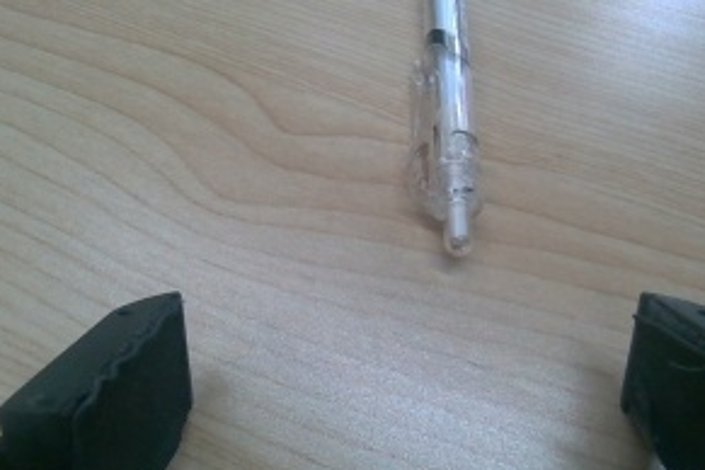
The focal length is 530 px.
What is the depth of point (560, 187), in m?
0.126
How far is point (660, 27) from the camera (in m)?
0.152
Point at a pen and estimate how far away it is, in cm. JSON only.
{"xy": [444, 144], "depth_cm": 12.7}
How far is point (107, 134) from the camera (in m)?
0.134
